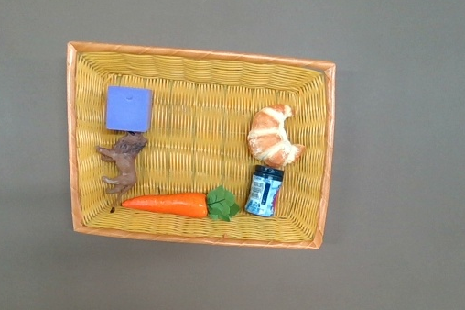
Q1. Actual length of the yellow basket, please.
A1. 15.5 in

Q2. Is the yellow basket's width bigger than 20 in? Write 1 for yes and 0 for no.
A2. 0

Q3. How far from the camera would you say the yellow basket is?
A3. 22.5 in

